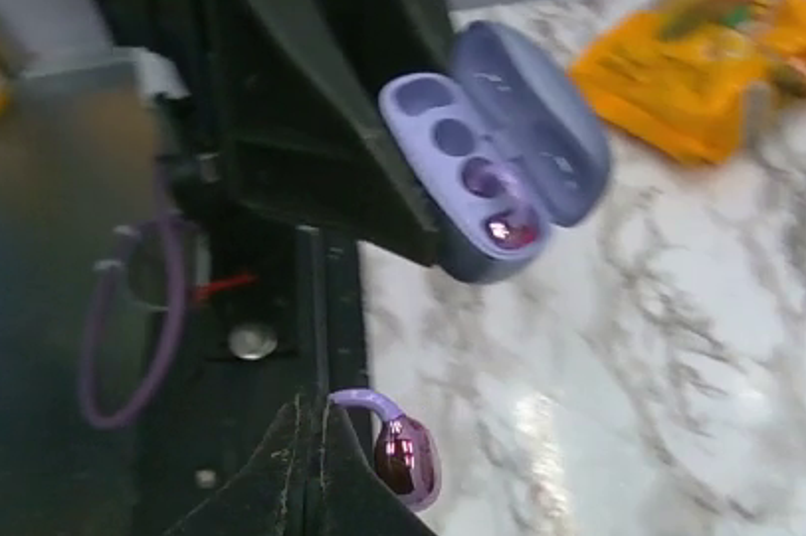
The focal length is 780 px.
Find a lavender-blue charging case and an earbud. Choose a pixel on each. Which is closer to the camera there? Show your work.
Lavender-blue charging case: at (507, 107), depth ≈ 21.3 cm
Earbud: at (406, 463), depth ≈ 14.3 cm
Compare the depths: 14.3 < 21.3
Closer: earbud
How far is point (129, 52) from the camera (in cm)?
74.2
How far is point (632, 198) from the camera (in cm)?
57.2
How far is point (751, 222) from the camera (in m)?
0.55
